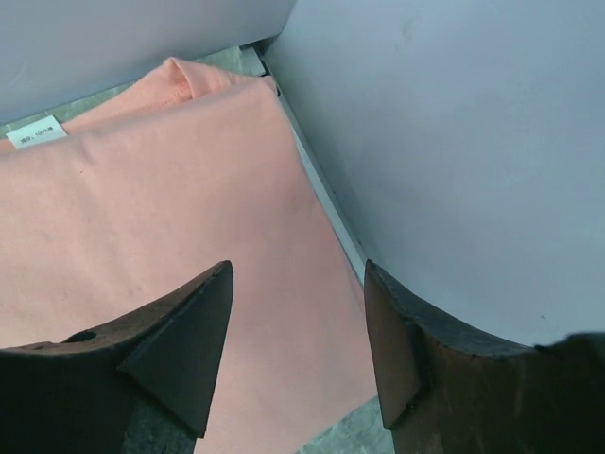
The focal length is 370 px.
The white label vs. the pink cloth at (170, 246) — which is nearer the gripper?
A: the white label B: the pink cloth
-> B
